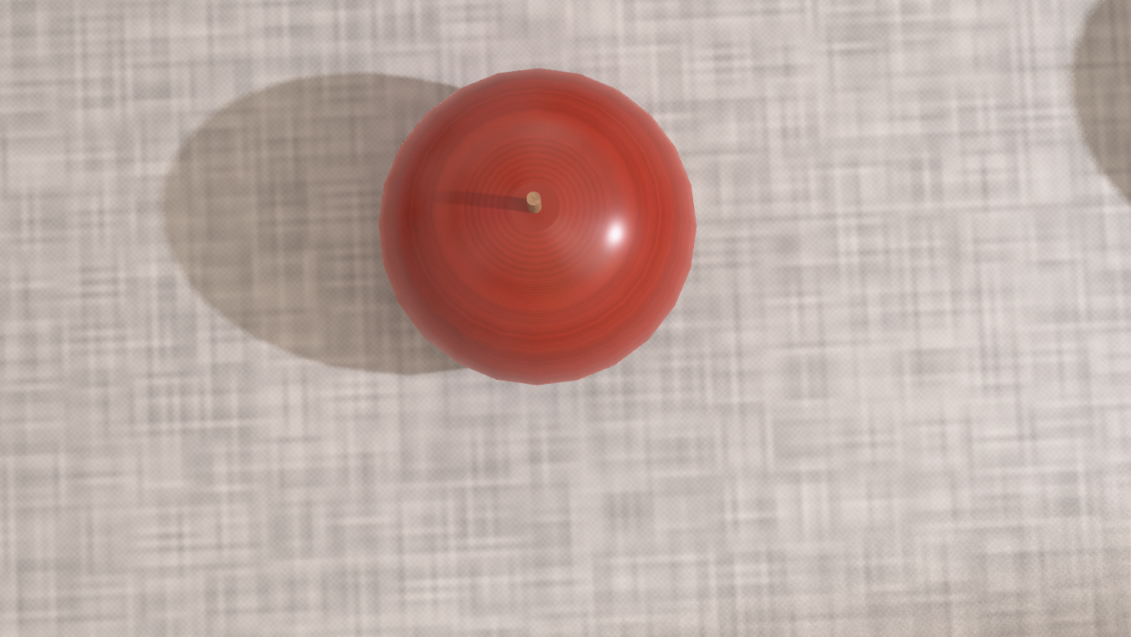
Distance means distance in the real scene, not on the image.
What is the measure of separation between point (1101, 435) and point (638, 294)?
11.9 centimetres

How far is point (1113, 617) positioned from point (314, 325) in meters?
0.19

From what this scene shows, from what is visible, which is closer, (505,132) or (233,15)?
(505,132)

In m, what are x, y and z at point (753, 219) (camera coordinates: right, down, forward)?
(0.042, -0.022, 0.338)

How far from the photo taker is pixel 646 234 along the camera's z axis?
0.28 metres

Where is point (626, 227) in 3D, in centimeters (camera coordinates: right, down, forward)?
(1.1, -1.7, 28.3)

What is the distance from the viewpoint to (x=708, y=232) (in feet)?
1.11

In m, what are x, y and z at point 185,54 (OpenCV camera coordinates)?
(-0.086, -0.059, 0.341)

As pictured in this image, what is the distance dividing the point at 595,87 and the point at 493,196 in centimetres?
3.4

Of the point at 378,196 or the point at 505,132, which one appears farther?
the point at 378,196

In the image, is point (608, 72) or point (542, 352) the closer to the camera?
point (542, 352)

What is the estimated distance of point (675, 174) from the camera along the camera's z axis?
295 millimetres

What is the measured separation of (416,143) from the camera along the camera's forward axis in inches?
11.53

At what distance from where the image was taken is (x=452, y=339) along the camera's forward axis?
29.3 centimetres

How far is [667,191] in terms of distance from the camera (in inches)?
11.42

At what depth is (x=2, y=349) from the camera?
0.34m

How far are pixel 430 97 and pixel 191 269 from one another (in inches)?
2.59

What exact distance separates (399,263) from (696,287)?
0.08m

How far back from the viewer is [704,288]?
1.107 ft

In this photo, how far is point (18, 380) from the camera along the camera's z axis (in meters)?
0.34
